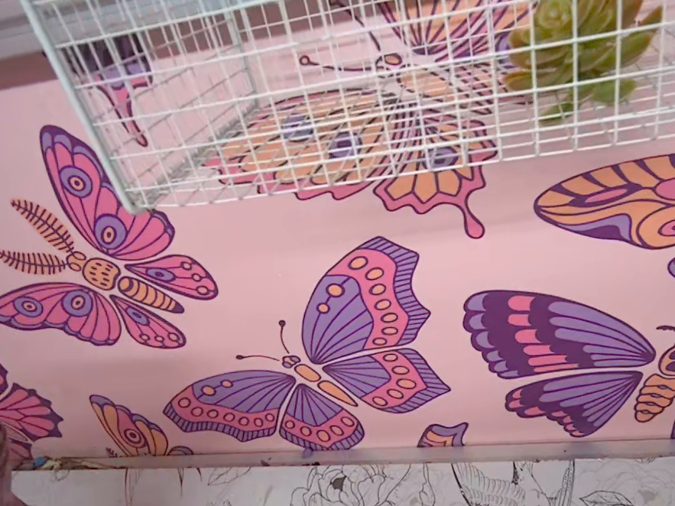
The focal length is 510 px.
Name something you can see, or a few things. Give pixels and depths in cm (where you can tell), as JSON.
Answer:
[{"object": "white wire-grid basket", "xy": [448, 56]}, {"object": "green rosette succulent", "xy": [581, 40], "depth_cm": 17.9}]

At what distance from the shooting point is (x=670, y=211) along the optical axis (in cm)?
35.0

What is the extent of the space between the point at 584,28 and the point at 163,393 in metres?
0.509

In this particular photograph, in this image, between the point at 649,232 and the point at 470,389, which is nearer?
the point at 649,232

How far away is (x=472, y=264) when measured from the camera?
0.408 metres

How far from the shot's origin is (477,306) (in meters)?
0.425

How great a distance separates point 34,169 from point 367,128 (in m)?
0.281

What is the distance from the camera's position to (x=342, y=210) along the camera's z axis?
1.361 ft

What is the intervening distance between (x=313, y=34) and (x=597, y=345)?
0.319 m

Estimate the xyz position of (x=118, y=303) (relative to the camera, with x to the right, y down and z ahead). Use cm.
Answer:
(-20.0, 4.7, 51.7)

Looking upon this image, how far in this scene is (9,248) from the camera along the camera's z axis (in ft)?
1.681

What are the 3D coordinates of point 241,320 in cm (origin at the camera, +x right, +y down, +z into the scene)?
(-8.5, 6.0, 49.2)

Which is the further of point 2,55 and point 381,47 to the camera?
point 2,55

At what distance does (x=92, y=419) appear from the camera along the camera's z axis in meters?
0.608

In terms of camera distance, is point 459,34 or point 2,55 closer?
point 459,34

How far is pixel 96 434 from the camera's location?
0.622m

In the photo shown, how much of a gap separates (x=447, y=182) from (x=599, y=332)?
0.180m

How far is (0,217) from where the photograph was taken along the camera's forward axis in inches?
19.60
